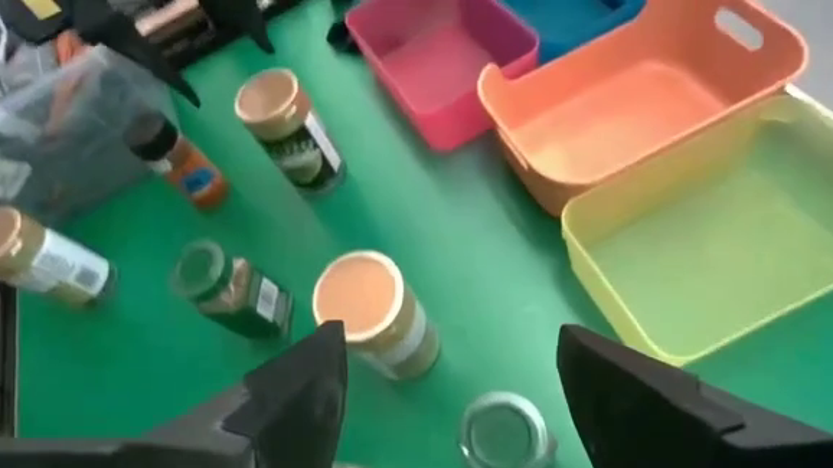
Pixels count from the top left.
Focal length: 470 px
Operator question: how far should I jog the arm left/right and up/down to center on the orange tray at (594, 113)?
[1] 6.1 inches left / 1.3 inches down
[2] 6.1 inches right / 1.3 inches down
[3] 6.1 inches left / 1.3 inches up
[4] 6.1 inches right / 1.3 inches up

[4] 6.1 inches right / 1.3 inches up

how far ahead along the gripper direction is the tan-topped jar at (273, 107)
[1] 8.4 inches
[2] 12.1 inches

[2] 12.1 inches

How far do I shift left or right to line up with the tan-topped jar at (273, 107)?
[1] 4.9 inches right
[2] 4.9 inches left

[2] 4.9 inches left

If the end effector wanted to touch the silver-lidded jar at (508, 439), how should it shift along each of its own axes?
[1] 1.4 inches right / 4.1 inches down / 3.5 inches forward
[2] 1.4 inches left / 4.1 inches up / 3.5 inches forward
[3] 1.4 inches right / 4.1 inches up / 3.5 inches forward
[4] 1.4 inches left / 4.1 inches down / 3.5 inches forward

[1] 1.4 inches right / 4.1 inches down / 3.5 inches forward

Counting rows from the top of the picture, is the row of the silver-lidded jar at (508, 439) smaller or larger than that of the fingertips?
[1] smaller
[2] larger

[2] larger

